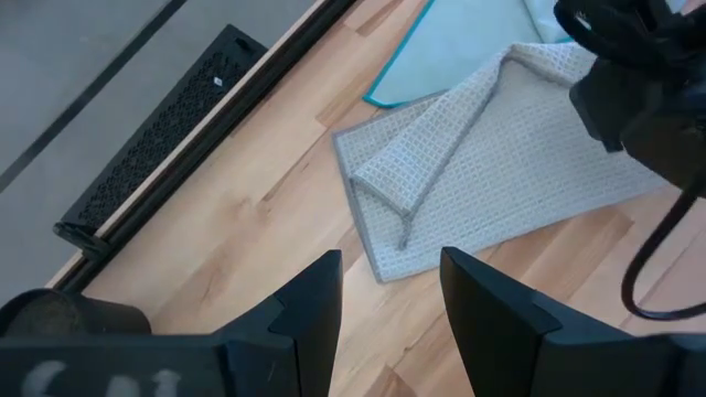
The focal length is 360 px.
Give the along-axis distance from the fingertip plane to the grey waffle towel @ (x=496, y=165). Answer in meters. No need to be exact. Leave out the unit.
0.27

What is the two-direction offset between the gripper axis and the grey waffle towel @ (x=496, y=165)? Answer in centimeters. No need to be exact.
right by 14 and down by 4

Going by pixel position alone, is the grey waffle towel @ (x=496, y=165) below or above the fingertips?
above

